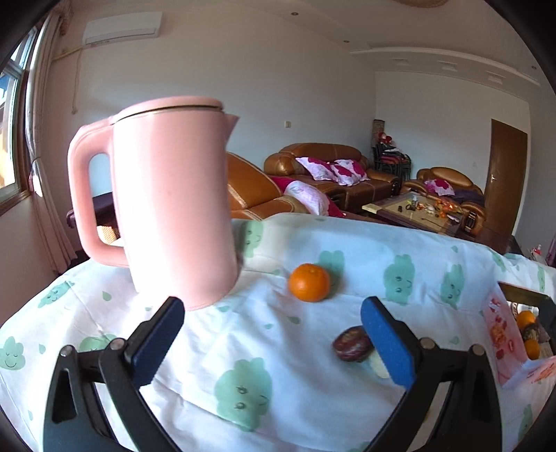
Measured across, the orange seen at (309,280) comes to 5cm.
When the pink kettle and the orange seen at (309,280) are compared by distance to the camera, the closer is the pink kettle.
